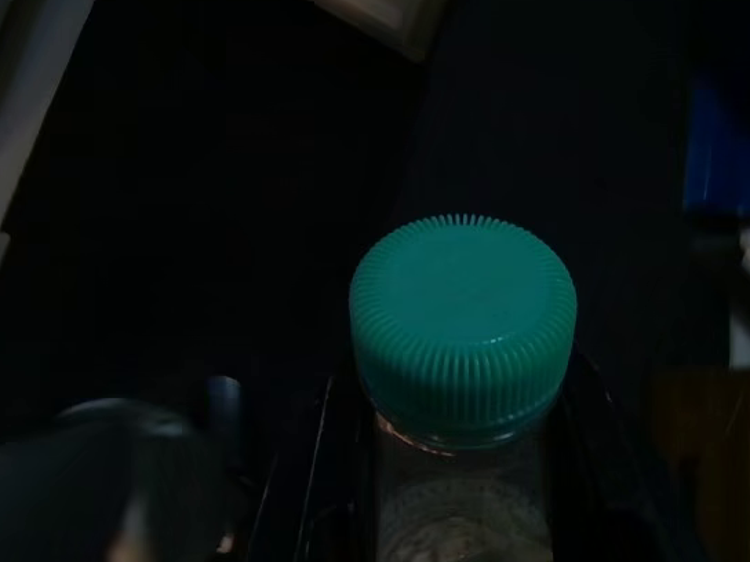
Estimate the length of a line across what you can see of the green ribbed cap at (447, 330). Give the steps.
Real span ≈ 2.7 cm
Opposite edges: (352, 330), (572, 330)
Span in the image = 572 - 352 = 220 px
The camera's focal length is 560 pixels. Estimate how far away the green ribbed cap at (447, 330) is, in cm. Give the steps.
Depth = focal length × real span / span in the image = 560 × 2.7 / 220 = 6.9 cm
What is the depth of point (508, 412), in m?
0.067
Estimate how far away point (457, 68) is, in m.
0.629
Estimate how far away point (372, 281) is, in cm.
7.2
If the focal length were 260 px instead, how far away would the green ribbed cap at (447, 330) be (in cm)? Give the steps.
Depth = focal length × real span / span in the image = 260 × 2.7 / 220 = 3.2 cm
